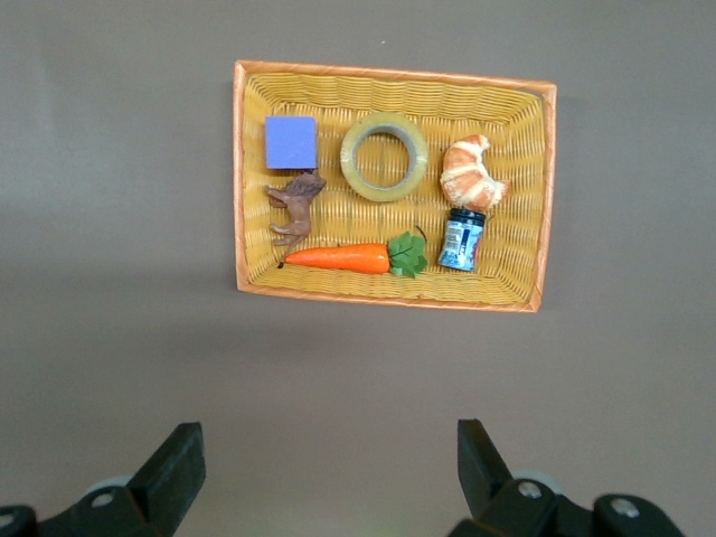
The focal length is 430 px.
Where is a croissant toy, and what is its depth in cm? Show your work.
Location: (468, 185)
Endpoints: (454, 143), (486, 209)
Size in pixels = √((486 − 454)² + (209 − 143)²) = 73 px
Physical size ≈ 9.4 cm
Distance = focal length × physical size ÷ size in pixels = 430 × 9.4 ÷ 73 = 55.4 cm
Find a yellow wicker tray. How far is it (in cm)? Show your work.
Location: (451, 106)
Endpoints: (234, 177), (552, 197)
Size in pixels = √((552 − 234)² + (197 − 177)²) = 319 px
Physical size ≈ 39.6 cm
Distance = focal length × physical size ÷ size in pixels = 430 × 39.6 ÷ 319 = 53.4 cm
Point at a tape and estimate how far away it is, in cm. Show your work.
Location: (382, 122)
Endpoints: (353, 125), (416, 187)
Size in pixels = √((416 − 353)² + (187 − 125)²) = 88 px
Physical size ≈ 11.1 cm
Distance = focal length × physical size ÷ size in pixels = 430 × 11.1 ÷ 88 = 54.2 cm
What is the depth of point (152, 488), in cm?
11.4
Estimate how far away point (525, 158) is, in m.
0.566
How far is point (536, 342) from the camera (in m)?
0.631
